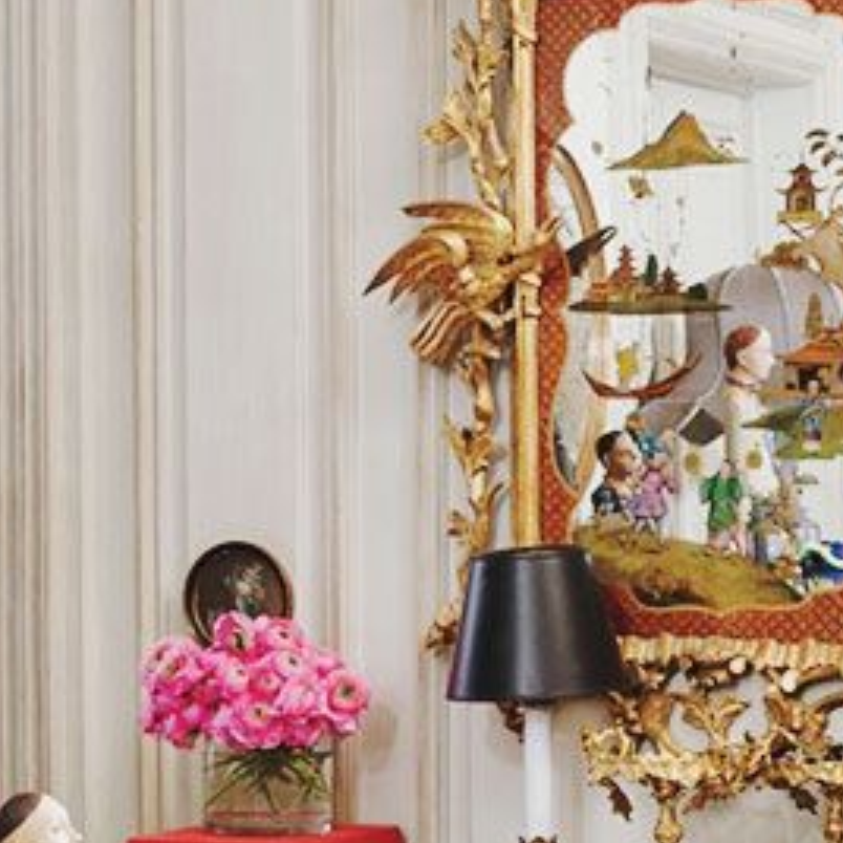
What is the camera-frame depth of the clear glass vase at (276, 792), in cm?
379.9
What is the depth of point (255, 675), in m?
3.74
